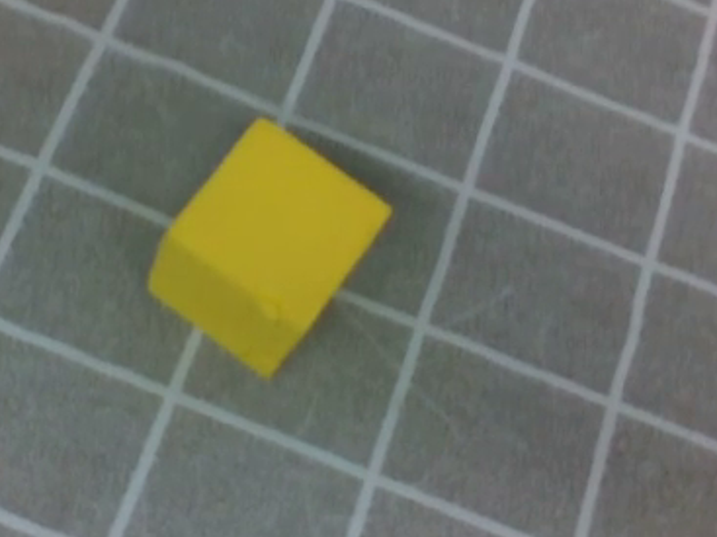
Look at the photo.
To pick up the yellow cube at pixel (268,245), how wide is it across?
Approximately 0.034 m.
